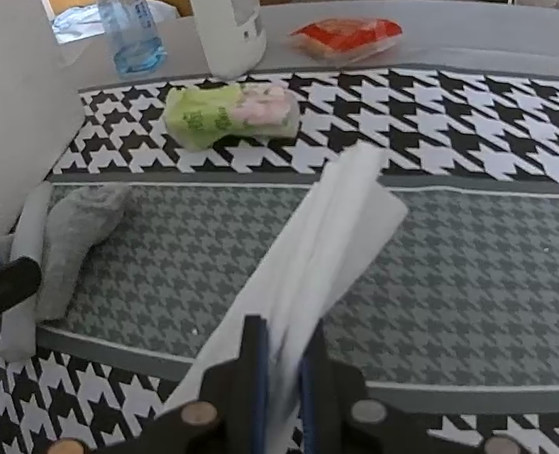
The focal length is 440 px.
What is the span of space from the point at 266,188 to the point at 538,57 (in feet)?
0.826

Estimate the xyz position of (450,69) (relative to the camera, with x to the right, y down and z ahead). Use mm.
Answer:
(125, -115, 287)

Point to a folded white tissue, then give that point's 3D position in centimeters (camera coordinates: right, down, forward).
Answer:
[323, 245], at (1.2, 0.5, 11.7)

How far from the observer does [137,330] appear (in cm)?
18.2

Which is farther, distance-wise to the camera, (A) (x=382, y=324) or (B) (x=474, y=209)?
(B) (x=474, y=209)

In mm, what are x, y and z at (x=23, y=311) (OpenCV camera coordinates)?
(-120, 40, 176)

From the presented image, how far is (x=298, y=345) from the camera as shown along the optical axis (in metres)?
0.105

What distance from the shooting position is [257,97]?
0.244 metres

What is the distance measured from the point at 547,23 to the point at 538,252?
0.982ft

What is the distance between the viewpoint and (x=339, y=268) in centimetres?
11.4

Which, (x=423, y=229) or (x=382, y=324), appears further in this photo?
(x=423, y=229)

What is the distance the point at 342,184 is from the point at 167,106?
0.167m

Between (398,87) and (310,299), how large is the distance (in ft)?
0.709

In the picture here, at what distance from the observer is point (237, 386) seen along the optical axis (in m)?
0.083

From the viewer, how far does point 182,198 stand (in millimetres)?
237

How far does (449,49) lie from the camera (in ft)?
1.011

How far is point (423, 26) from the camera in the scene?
34.3 cm

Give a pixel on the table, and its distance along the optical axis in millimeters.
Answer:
(529,287), 162 millimeters

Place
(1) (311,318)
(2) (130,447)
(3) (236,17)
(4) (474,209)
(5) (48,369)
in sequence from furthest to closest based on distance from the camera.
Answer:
(3) (236,17), (4) (474,209), (5) (48,369), (1) (311,318), (2) (130,447)
